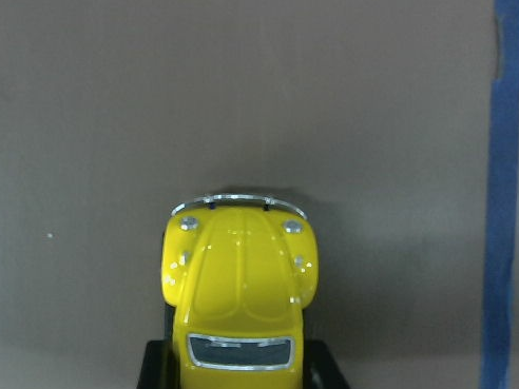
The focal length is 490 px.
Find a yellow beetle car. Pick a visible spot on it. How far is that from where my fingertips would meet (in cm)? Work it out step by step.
Where the fingertips would meet: at (234, 369), depth ≈ 16.0 cm
Yellow beetle car: at (239, 264), depth ≈ 13.7 cm
Ahead = object depth - fingertip depth = 13.7 - 16.0 = -2.3 cm
Right of the fingertips ≈ 0.0 cm
Down from the fingertips ≈ -3.8 cm
Total distance = √(ahead² + right² + down²) = √((-2.3)² + 0.0² + (-3.8)²) = 4.4 cm
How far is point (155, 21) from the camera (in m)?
0.164
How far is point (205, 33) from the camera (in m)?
0.164
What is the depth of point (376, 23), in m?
0.163
